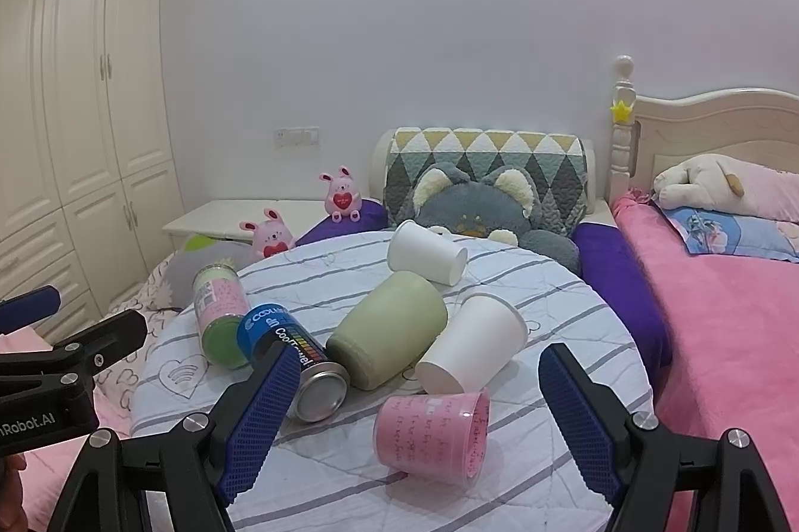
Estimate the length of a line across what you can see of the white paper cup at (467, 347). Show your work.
Physical size: about 5.7 cm
Opposite edges: (444, 330), (499, 371)
Size in the image = sqrt((499 - 444)^2 + (371 - 330)^2) = 69 px
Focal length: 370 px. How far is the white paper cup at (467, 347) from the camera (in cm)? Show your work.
Distance from the camera = focal length * physical size / size in the image = 370 * 5.7 / 69 = 30.6 cm
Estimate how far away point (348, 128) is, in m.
1.395
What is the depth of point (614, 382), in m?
0.289
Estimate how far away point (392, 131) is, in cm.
129.4
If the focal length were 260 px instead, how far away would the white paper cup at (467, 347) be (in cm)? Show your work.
Distance from the camera = focal length * physical size / size in the image = 260 * 5.7 / 69 = 21.5 cm
